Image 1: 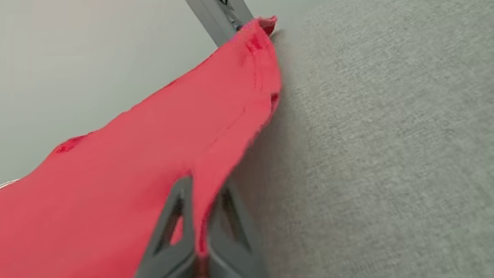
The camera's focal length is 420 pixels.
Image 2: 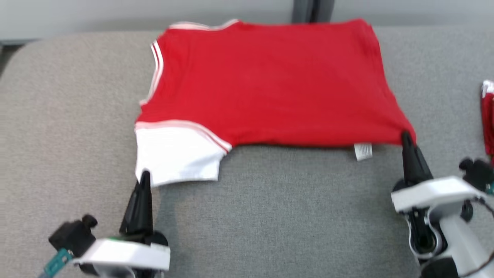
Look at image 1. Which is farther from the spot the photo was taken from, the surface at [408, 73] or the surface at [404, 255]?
The surface at [408, 73] is the more distant one.
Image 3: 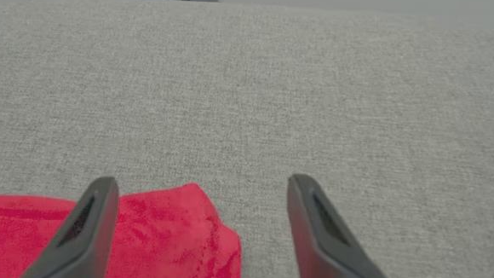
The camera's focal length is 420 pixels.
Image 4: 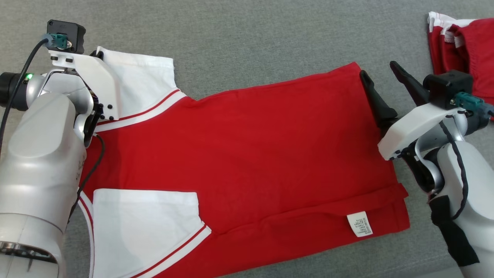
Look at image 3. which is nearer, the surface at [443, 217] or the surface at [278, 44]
The surface at [443, 217] is closer.
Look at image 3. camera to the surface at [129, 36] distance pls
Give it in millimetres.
Looks like 247 mm.
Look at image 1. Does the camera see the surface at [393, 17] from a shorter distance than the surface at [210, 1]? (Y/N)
Y
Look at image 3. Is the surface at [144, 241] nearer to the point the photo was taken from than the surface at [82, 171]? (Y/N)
Y
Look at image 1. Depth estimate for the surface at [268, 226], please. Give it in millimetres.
177 mm or so.
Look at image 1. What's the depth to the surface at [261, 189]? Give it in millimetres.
About 195 mm from the camera.
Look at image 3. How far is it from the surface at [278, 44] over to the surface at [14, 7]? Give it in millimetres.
Roughly 181 mm in a straight line.
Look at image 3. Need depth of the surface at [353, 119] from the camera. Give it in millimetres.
Its depth is about 210 mm.
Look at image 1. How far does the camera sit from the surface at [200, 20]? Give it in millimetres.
About 584 mm from the camera.
